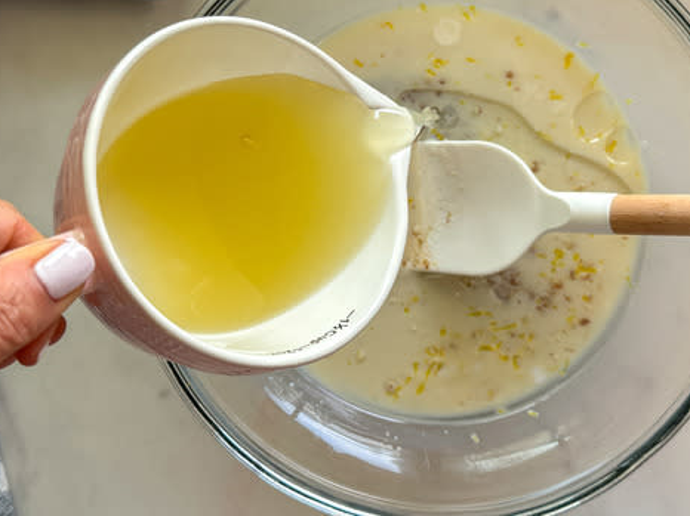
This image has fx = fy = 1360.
Please report the distance between the lens and the white ceramic measuring cup. Measure in cm. Return JSON. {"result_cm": 44.3}
Need depth of the spatula head from the camera. Measure in cm. Return JSON. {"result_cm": 50.0}
From where the camera is, is pixel (410,64) the more distant one compared to pixel (228,250)? Return JSON. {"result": true}
Determine whether pixel (91,388) is positioned at a distance of less than 130cm from the camera. Return JSON. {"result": true}
Judge whether pixel (134,14) lies more than 100cm away from the camera. Return JSON. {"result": false}
Please compute the straight-line distance between the white ceramic measuring cup located at (175,79) and the spatula head located at (471,207). Measure in cm. Return JSON. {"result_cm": 12.4}
